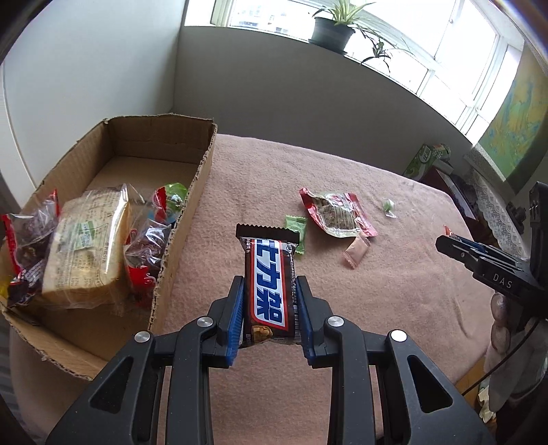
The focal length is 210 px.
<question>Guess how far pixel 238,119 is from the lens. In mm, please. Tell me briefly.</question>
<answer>About 709 mm.</answer>
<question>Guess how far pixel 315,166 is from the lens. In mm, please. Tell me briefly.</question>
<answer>About 318 mm.</answer>
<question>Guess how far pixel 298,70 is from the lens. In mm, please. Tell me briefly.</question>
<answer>About 565 mm.</answer>
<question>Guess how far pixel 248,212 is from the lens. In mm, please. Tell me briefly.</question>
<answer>About 227 mm.</answer>
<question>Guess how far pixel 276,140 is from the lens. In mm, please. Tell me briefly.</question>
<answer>About 795 mm.</answer>
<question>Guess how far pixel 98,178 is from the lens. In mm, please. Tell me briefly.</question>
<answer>About 197 mm.</answer>
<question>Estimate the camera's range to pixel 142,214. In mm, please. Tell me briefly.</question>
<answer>144 mm from the camera.</answer>
